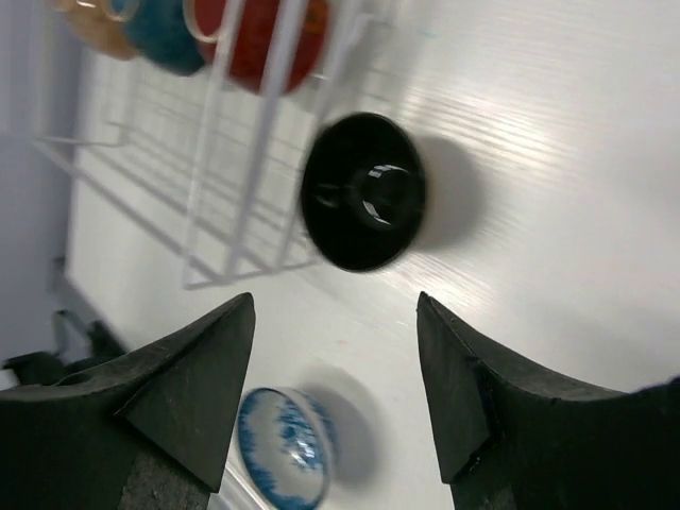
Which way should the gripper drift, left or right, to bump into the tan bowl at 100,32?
Left
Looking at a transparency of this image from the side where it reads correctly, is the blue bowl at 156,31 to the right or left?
Left
